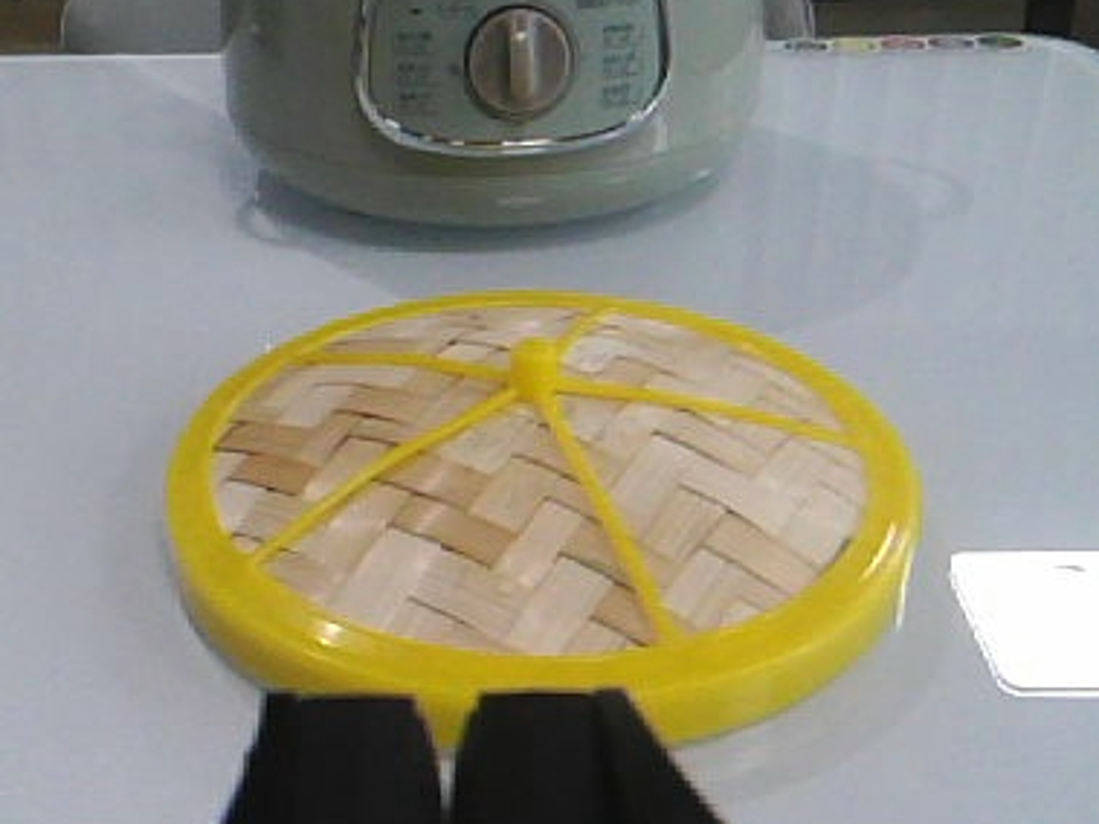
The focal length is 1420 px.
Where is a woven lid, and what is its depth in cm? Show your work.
Pixel: (445, 503)
Endpoints: (172, 521), (917, 512)
Apparent span = √((917 − 172)² + (521 − 512)²) = 745 px
Physical span ≈ 21.0 cm
Depth = focal length × physical span / apparent span = 1420 × 21.0 / 745 = 40.0 cm
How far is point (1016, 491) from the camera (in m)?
0.446
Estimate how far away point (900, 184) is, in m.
0.667
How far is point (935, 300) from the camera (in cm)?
56.2
